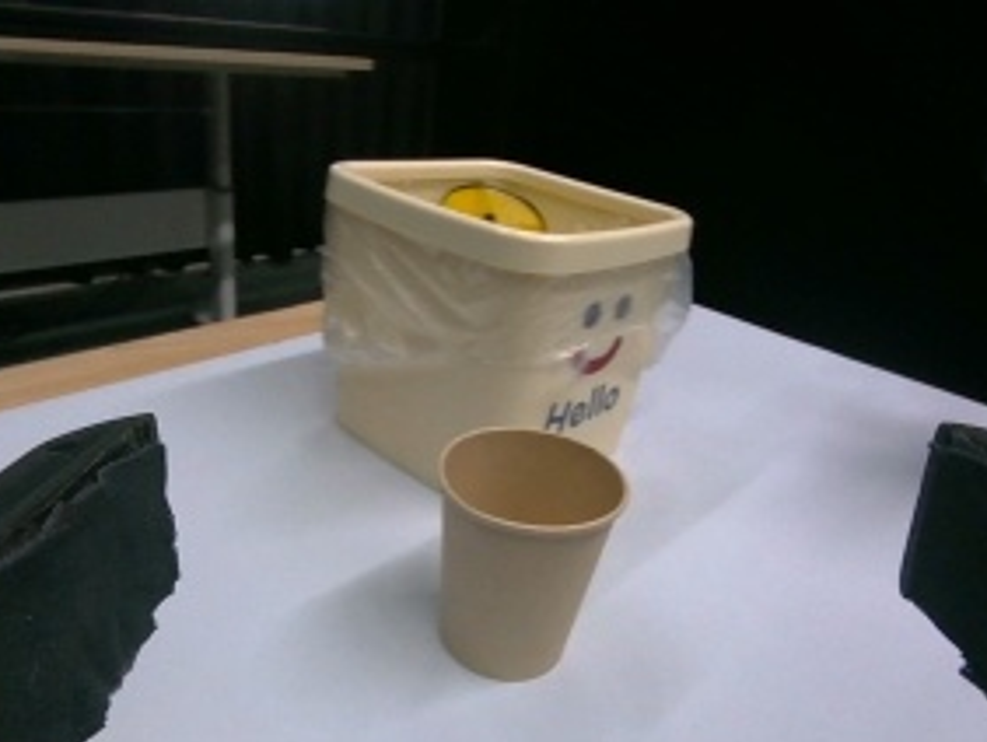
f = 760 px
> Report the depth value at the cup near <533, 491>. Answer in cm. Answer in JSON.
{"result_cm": 32.9}
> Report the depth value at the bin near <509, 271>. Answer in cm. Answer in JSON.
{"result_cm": 33.6}
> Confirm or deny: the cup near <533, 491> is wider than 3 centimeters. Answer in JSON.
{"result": true}
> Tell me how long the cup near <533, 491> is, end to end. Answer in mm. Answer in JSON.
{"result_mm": 100}
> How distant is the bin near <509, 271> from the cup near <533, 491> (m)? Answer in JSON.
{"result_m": 0.098}
